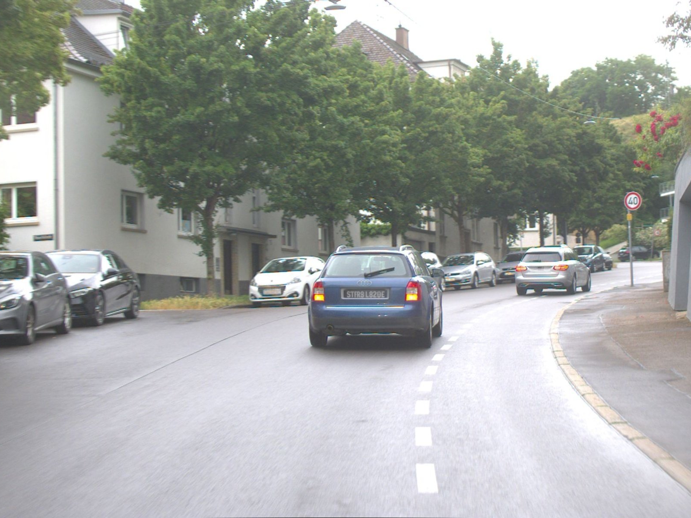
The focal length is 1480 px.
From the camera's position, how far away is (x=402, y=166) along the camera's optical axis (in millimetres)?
57185

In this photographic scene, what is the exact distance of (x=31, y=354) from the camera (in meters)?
20.2

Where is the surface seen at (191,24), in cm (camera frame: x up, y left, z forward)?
(661, 436, 4186)

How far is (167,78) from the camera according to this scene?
41.6 meters

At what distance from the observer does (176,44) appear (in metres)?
43.2

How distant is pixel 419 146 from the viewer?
58848 millimetres

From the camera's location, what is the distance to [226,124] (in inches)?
1661

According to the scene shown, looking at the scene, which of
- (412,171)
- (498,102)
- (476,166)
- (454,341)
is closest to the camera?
(454,341)

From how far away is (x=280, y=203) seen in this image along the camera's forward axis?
170 feet

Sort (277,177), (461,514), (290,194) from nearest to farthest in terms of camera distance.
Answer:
(461,514) < (277,177) < (290,194)

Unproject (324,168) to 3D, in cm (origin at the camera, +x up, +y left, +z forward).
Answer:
(310, 71, 5117)

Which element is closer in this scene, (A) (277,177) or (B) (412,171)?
(A) (277,177)

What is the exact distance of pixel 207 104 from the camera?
4174cm

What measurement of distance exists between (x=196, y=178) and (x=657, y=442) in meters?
32.5

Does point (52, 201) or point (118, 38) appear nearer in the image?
point (52, 201)

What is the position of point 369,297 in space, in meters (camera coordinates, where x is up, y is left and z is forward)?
(-0.50, -0.31, 19.45)

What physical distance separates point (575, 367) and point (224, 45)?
26.3 metres

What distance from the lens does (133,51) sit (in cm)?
4292

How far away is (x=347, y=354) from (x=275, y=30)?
25.0 meters

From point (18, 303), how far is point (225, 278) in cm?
2305

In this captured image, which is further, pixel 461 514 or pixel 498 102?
pixel 498 102

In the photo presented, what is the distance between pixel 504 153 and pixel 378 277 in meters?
48.1

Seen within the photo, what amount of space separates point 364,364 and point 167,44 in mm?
27316
